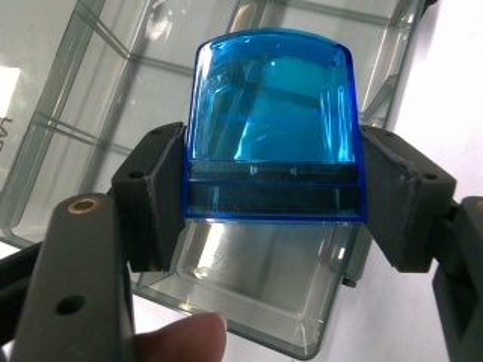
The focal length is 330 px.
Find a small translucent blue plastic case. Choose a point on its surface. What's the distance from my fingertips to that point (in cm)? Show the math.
Where the fingertips would meet: at (262, 167), depth: about 10.8 cm
Small translucent blue plastic case: at (298, 124), depth: about 10.2 cm
Forward = object depth - fingertip depth = 10.2 - 10.8 = -0.6 cm
Right of the fingertips: about 1.1 cm
Down from the fingertips: about -1.3 cm
Total distance = sqrt(forward^2 + right^2 + down^2) = sqrt((-0.6)^2 + 1.1^2 + (-1.3)^2) = 1.8 cm
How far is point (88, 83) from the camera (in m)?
0.171
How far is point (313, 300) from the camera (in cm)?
14.6
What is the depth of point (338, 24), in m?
0.160
